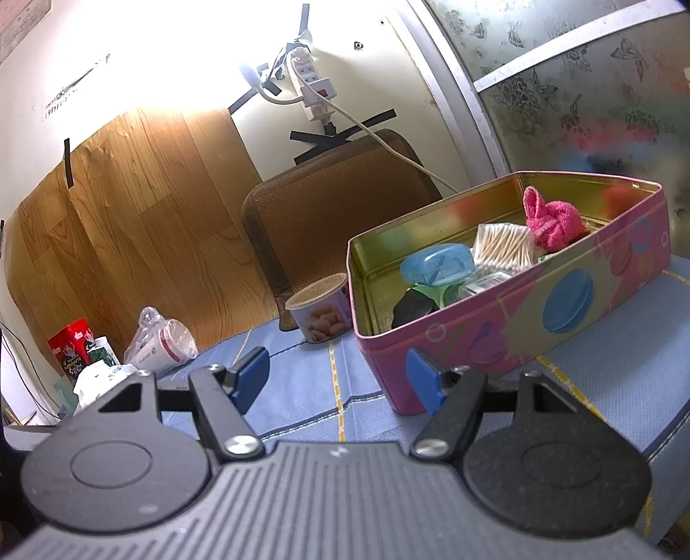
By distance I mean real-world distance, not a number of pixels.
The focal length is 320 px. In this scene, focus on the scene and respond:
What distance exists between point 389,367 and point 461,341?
4.8 centimetres

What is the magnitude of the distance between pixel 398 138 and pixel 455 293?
16.68 inches

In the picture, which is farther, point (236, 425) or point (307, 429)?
point (307, 429)

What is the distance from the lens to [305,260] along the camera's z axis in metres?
0.591

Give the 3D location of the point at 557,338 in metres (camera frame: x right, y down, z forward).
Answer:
(0.157, 0.044, 0.184)

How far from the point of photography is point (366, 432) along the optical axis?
8.07 inches

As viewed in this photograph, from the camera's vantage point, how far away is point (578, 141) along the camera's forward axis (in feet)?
1.167

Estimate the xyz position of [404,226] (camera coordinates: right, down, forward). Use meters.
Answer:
(0.103, -0.074, 0.465)

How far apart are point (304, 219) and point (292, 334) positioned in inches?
8.96

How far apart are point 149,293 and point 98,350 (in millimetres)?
170

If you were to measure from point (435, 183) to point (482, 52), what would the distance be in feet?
0.969

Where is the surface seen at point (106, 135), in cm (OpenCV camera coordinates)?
(-49.4, -30.5, 51.8)

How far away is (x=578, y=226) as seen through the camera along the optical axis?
10.60 inches

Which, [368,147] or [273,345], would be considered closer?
[273,345]

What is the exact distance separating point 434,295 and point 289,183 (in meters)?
0.390

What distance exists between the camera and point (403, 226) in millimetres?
466

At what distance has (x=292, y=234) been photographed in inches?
23.02

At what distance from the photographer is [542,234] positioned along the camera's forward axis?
28.6 centimetres

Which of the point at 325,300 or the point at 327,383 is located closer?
the point at 327,383

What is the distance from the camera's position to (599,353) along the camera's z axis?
0.513ft

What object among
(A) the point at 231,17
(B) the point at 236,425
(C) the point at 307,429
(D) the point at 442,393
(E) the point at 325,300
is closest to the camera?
(B) the point at 236,425

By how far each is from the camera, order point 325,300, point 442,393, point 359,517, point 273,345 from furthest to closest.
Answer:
point 273,345
point 325,300
point 442,393
point 359,517

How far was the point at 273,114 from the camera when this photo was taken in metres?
0.568
